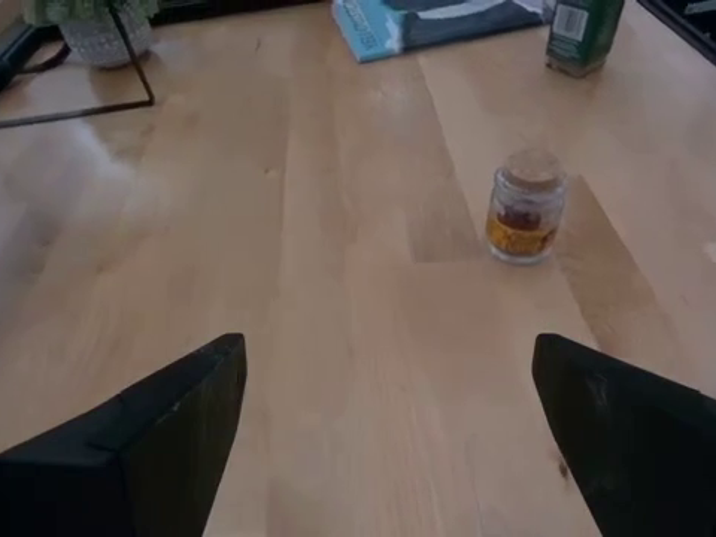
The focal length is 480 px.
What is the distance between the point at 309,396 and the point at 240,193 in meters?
0.182

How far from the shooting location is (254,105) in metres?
0.452

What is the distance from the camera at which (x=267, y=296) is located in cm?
29.2

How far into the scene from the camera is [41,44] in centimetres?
61.8

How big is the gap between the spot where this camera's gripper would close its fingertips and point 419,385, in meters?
0.140

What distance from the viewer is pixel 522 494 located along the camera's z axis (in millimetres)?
203

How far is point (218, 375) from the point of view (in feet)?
0.294

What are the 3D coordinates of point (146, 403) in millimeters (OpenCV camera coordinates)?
(-32, 21, 72)

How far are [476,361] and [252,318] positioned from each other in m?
0.128

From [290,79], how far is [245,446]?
1.214ft

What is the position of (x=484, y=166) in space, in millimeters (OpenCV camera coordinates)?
(92, -75, 356)

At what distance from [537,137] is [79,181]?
14.62 inches

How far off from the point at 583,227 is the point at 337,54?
0.326 metres

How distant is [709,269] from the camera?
0.898 ft

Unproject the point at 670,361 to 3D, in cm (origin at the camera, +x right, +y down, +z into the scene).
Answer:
(15.3, 4.6, 23.8)

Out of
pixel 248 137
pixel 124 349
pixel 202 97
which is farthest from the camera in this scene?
pixel 202 97

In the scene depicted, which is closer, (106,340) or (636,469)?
(636,469)

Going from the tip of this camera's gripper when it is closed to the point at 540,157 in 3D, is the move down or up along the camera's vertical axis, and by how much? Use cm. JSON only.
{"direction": "up", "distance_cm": 8.1}

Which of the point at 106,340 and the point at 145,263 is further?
the point at 145,263

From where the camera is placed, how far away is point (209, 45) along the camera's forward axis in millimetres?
555

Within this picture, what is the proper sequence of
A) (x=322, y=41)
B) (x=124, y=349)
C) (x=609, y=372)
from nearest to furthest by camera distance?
(x=609, y=372), (x=124, y=349), (x=322, y=41)

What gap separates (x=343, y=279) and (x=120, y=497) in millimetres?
237

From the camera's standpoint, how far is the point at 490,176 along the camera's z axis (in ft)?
1.141

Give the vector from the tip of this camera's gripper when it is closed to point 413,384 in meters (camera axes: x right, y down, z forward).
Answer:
(0.020, 0.038, 0.133)

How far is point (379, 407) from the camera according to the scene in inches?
9.27

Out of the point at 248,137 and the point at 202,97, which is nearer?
the point at 248,137

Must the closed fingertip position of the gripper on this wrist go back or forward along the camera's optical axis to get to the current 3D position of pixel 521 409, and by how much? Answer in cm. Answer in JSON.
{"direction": "forward", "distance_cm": 11.9}
